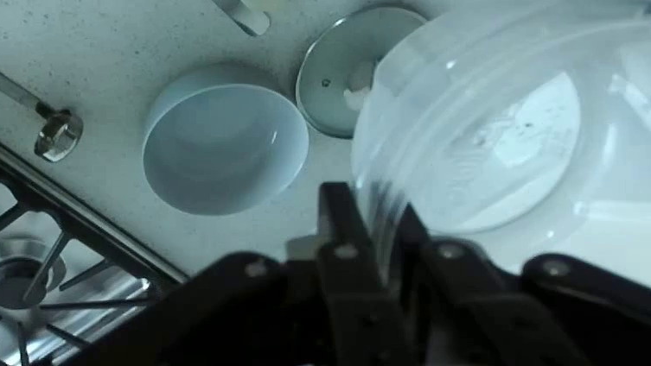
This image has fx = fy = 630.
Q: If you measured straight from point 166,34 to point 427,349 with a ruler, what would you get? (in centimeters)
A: approximately 54.1cm
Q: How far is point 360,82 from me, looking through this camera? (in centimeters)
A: approximately 71.1cm
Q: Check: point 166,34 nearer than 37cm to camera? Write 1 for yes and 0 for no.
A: 0
